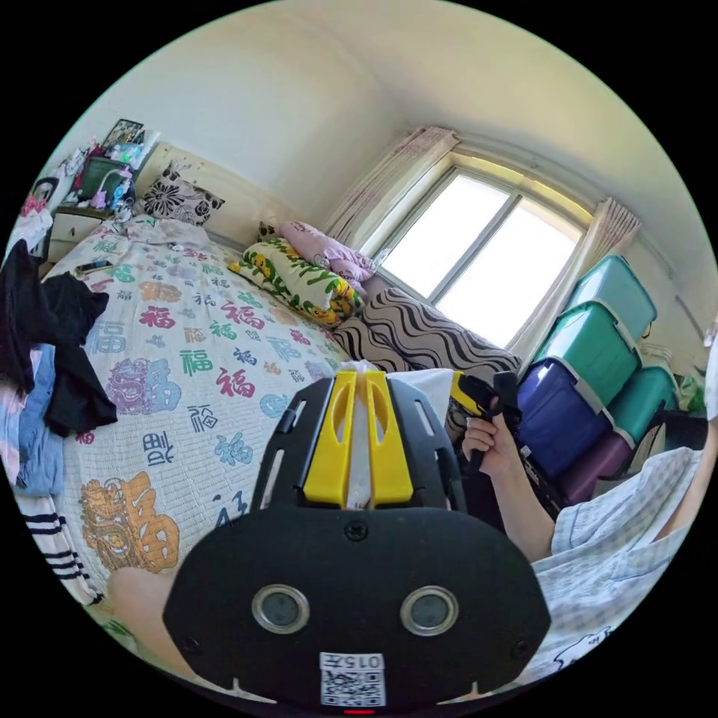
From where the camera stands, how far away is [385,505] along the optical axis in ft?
0.193

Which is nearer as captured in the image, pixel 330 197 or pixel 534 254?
pixel 534 254

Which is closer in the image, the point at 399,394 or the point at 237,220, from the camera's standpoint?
the point at 399,394

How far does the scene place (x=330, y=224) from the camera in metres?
1.764

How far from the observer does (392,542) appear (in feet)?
0.138

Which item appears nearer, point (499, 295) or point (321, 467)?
point (321, 467)

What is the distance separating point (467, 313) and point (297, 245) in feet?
4.437

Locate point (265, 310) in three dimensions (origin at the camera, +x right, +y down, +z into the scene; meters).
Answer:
(-0.504, -0.290, 0.992)

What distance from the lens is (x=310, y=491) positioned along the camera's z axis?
60mm

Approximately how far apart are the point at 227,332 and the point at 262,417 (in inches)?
14.23

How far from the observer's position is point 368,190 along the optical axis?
1570 mm

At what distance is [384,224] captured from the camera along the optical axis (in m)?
1.638

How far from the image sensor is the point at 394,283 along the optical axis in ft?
5.029

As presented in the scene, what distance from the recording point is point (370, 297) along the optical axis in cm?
148.2

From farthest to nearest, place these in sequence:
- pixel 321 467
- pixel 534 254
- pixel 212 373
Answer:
1. pixel 534 254
2. pixel 212 373
3. pixel 321 467

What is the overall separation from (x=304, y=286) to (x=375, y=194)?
1.253 meters

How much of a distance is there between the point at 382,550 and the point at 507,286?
1.762 meters

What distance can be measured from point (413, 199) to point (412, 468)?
2237mm

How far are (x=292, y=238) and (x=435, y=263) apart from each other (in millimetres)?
1172

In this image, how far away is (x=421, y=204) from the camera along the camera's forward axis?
1.607 meters

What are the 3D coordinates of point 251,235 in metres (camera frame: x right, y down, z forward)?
(-1.033, -1.210, 1.548)

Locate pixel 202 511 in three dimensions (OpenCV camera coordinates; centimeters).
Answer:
(-26.6, 24.0, 23.2)

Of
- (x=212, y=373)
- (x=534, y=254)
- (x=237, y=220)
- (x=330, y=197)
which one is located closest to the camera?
(x=212, y=373)
